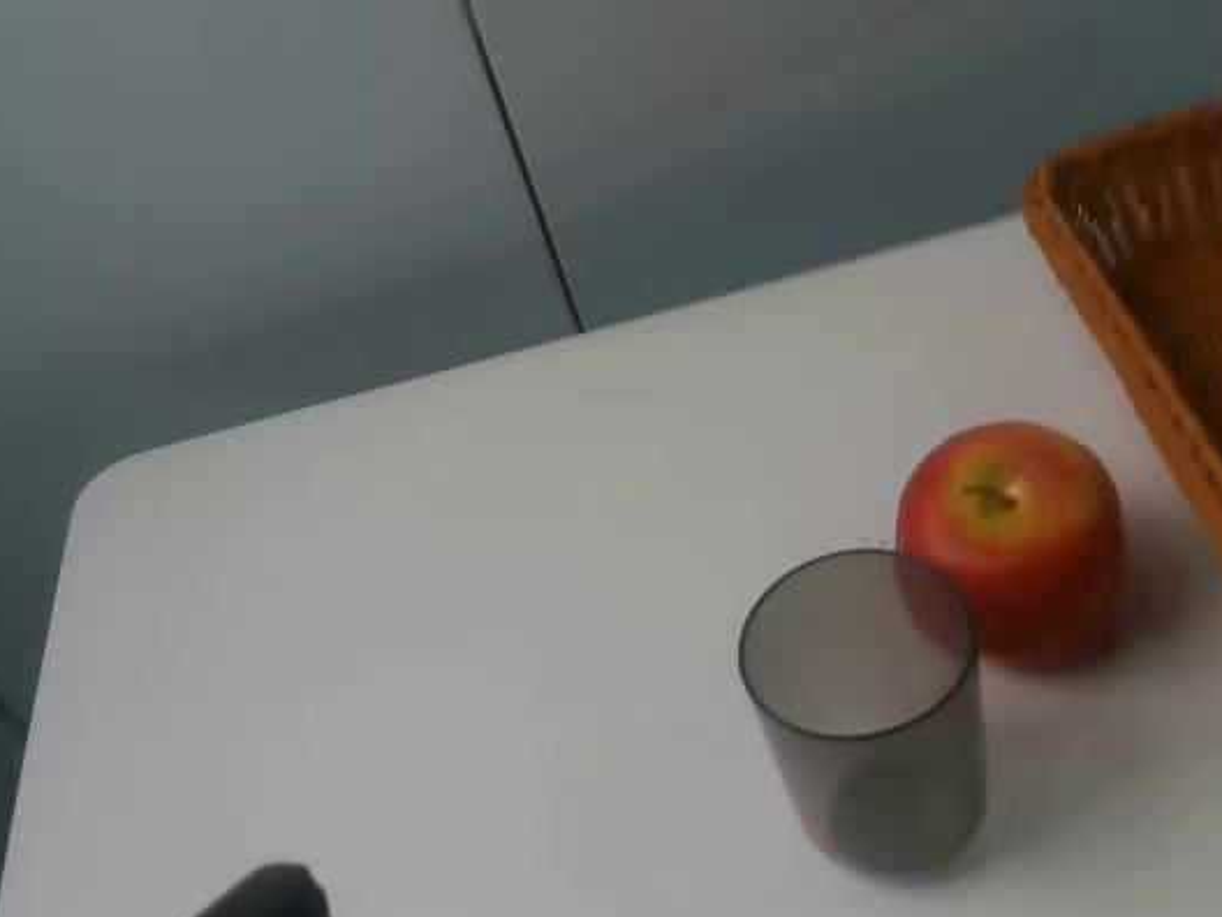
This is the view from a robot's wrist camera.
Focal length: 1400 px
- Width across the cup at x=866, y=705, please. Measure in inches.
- Somewhere near 2.5 in.
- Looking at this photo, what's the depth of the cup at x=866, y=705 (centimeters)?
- Roughly 44.6 cm from the viewpoint.
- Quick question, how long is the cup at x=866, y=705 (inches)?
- Somewhere around 4.2 in.
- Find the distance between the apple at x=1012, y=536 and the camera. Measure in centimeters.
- It's roughly 46.1 cm from the lens.
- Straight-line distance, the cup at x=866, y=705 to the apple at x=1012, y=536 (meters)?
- About 0.074 m.
